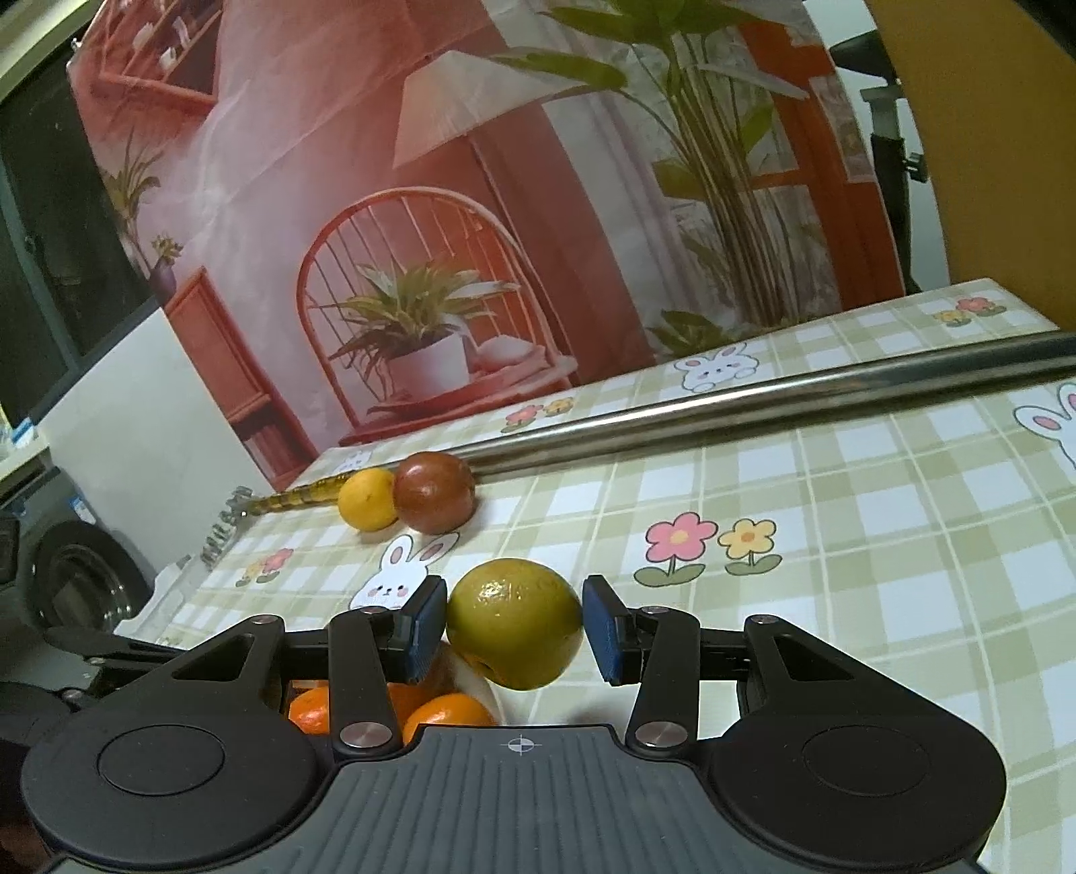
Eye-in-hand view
<question>need width of the yellow-green fruit at (x=513, y=611)</question>
<answer>1.7 in</answer>
